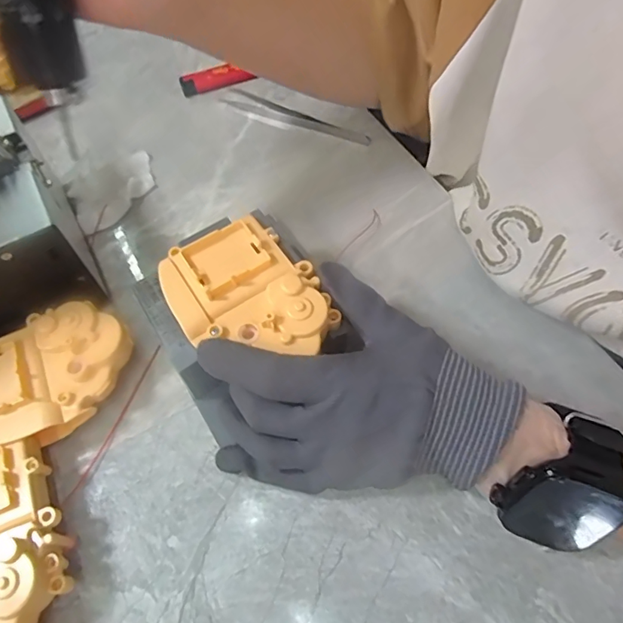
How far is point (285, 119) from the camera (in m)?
0.380
